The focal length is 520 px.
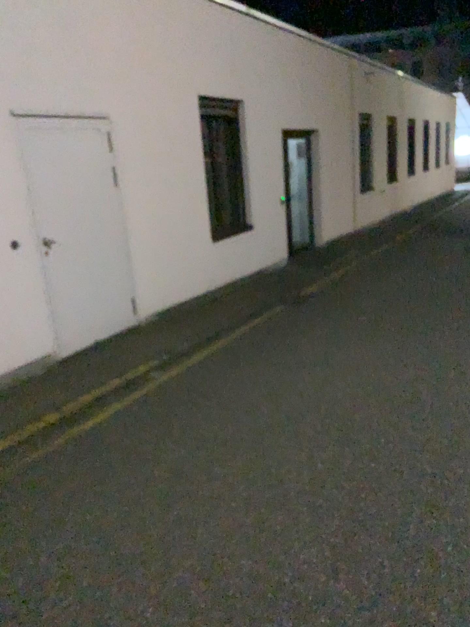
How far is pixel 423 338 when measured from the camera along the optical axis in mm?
4484

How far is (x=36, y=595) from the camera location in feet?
6.77

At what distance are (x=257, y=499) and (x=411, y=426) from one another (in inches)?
43.3

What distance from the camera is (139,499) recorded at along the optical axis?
2.61 metres

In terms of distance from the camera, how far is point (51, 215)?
4.47 m

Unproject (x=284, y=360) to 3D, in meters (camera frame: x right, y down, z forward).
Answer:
(0.41, 0.44, 4.33)

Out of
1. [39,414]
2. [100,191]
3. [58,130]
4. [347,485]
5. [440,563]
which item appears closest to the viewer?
[440,563]

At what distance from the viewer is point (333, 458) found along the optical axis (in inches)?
111

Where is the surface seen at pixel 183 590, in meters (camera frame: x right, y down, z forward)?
(-0.19, 1.08, 2.00)

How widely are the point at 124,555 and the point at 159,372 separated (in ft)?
7.09

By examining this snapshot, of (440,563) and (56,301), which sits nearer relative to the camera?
(440,563)

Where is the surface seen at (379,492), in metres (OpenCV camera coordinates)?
(0.69, 0.88, 2.48)

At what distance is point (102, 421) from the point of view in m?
3.52

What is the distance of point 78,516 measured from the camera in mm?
2516

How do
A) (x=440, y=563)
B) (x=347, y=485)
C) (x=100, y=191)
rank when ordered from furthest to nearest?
(x=100, y=191)
(x=347, y=485)
(x=440, y=563)

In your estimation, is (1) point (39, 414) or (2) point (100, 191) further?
(2) point (100, 191)

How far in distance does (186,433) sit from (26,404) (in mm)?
1347

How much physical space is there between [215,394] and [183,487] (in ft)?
3.84

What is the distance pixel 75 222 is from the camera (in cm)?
472

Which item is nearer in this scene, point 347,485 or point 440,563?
point 440,563

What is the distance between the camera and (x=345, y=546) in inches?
84.9

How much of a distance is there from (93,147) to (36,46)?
0.93 m

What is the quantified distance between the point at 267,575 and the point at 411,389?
1.91m
